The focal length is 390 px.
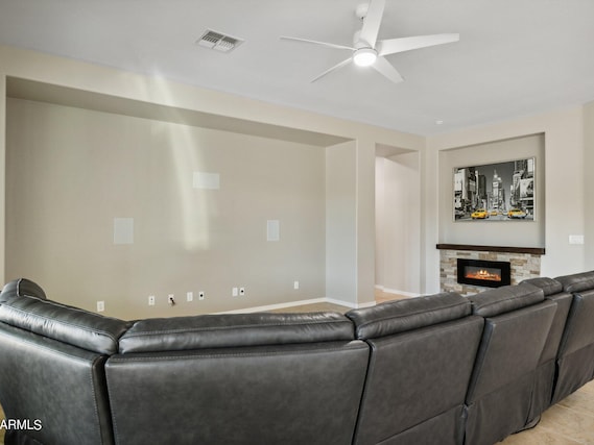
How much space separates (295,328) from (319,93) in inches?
155

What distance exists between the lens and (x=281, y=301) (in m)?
6.21

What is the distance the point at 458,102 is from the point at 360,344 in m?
4.73

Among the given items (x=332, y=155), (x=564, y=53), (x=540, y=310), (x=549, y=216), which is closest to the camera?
(x=540, y=310)

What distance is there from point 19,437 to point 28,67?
3301 millimetres

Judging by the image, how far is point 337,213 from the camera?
6.53m

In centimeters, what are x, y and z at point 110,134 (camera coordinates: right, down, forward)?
(-227, -107, 475)

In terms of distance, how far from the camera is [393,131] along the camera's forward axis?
21.7 ft

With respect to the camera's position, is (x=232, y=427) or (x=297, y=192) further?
(x=297, y=192)

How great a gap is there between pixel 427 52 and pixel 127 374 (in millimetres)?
3737

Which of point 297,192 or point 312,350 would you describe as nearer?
point 312,350

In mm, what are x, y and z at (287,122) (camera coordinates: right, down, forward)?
(-128, -1388, 5376)

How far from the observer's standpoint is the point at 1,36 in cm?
339

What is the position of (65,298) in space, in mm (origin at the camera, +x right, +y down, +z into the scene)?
(-2645, 870, 4460)

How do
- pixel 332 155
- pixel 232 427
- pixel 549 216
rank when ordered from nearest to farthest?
pixel 232 427 → pixel 549 216 → pixel 332 155

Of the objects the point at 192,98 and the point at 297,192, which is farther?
the point at 297,192

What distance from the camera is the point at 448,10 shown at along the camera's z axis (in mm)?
2944

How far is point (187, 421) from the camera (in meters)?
1.32

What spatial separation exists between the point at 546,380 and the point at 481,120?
15.0 feet

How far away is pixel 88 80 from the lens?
3.92m

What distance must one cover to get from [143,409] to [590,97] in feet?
19.7

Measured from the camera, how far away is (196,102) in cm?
460

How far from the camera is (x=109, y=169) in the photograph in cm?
474
